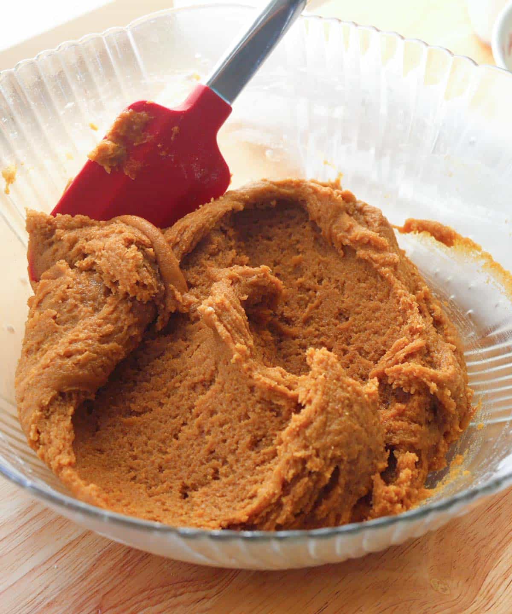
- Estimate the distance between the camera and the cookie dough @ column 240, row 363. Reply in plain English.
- The cookie dough @ column 240, row 363 is at a depth of 0.330 meters.
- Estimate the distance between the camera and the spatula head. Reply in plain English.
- The spatula head is at a depth of 0.382 meters.
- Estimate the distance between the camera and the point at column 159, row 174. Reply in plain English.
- The point at column 159, row 174 is at a depth of 0.385 meters.
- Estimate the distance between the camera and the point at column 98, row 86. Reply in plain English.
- The point at column 98, row 86 is at a depth of 0.438 meters.
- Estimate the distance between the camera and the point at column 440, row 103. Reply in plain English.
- The point at column 440, row 103 is at a depth of 0.422 meters.
